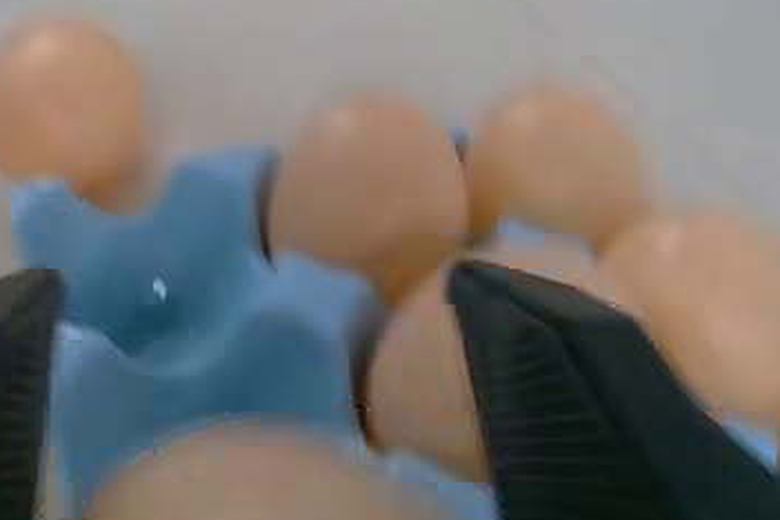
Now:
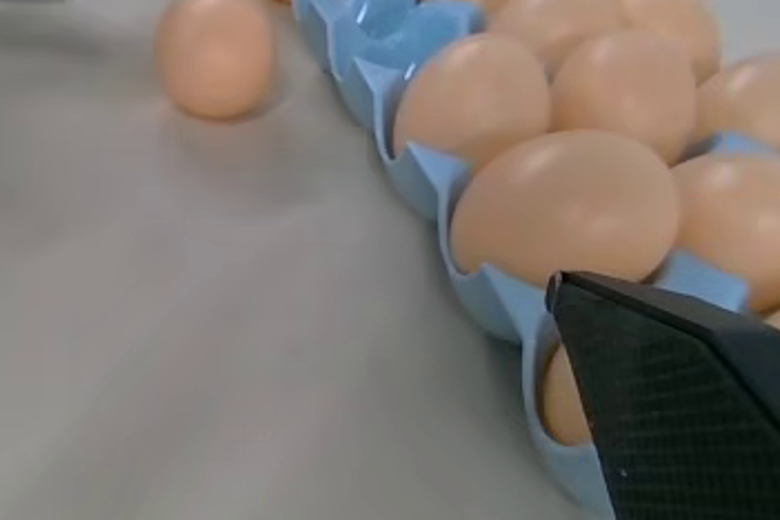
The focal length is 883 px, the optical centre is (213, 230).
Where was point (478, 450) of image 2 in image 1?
out of view
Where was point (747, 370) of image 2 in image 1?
on the gripper
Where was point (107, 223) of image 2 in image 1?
out of view
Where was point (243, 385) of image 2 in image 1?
out of view
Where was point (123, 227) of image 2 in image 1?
out of view
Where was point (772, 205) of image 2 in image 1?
out of view
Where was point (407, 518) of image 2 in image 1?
out of view
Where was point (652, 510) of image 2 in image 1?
on the gripper
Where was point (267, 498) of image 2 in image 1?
out of view
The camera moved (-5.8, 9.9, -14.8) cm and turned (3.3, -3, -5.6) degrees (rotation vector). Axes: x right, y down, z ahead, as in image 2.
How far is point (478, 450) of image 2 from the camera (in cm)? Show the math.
Same point in image 1: out of view, so can't triangulate
Depth: about 19.4 cm
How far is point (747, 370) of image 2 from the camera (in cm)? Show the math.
Same point in image 1: it moves with the camera, so can't triangulate
Depth: about 7.1 cm
